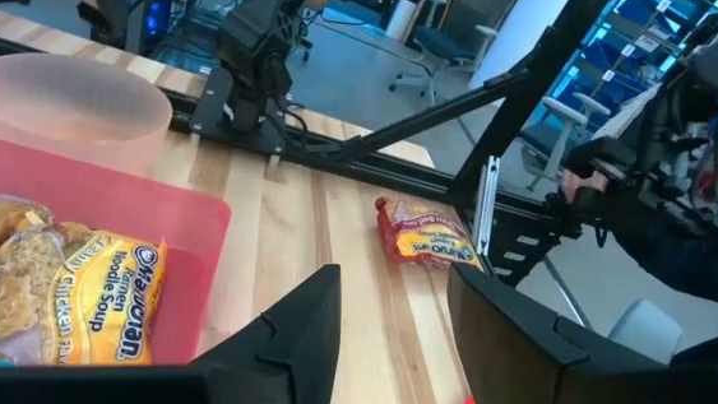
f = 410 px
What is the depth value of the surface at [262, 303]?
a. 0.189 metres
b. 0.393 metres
b.
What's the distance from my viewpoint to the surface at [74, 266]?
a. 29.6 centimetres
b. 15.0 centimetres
a.
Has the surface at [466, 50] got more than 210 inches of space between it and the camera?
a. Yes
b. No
b.
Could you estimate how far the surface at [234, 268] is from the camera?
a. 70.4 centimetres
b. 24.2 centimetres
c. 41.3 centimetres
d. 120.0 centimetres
c.
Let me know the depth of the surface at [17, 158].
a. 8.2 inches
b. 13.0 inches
b.
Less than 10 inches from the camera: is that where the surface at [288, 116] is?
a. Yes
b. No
b.
